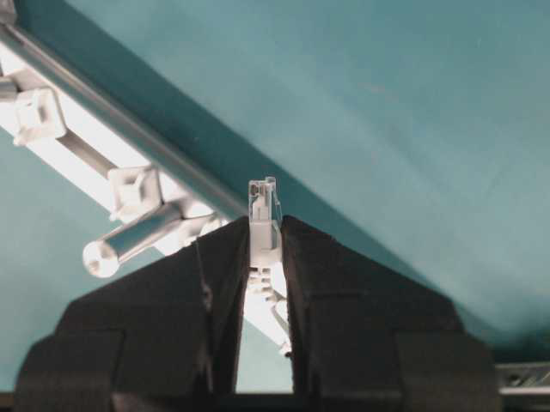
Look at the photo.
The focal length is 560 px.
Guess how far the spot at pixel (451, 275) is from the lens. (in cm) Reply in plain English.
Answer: Its depth is about 23.2 centimeters.
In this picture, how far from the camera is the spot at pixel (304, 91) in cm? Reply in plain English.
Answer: 23.1 centimeters or so.
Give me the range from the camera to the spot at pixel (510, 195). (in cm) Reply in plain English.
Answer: About 22.0 centimeters from the camera.
